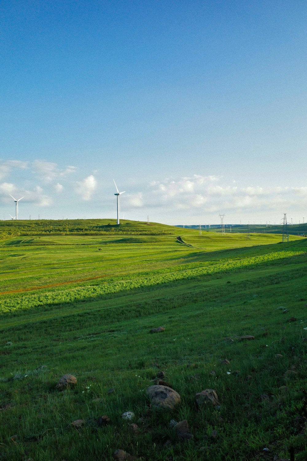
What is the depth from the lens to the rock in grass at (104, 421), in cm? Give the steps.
Opposite edges: (97, 420), (110, 420)
Actual span across the line of sight: about 29.8 cm
Apparent span = 110 - 97 = 13 px
Focal length: about 300 px
Distance = focal length * actual span / apparent span = 300 * 29.8 / 13 = 687.7 cm
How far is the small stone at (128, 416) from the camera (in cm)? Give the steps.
Opposite edges: (121, 415), (134, 415)
Actual span across the line of sight: about 29.5 cm
Apparent span = 134 - 121 = 13 px
Distance = focal length * actual span / apparent span = 300 * 29.5 / 13 = 680.8 cm
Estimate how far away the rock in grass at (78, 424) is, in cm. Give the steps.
Opposite edges: (72, 426), (85, 421)
Actual span across the line of sight: about 31.0 cm
Apparent span = sqrt((85 - 72)^2 + (426 - 421)^2) = 14 px
Distance = focal length * actual span / apparent span = 300 * 31.0 / 14 = 664.3 cm
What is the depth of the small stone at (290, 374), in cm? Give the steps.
Opposite edges: (283, 374), (297, 373)
Actual span across the line of sight: about 33.2 cm
Apparent span = sqrt((297 - 283)^2 + (374 - 373)^2) = 14 px
Distance = focal length * actual span / apparent span = 300 * 33.2 / 14 = 711.4 cm
